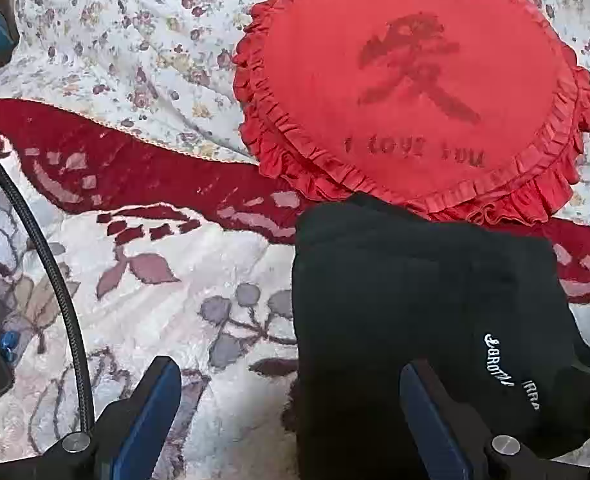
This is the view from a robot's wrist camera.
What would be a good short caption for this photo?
Dark garment on a floral bed
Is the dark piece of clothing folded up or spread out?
It looks folded into a compact bundle.
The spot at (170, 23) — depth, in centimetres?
About 50.2cm
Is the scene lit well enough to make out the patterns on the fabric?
Yes, the light is bright enough to see the floral patterns clearly.
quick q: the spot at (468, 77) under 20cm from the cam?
Nope
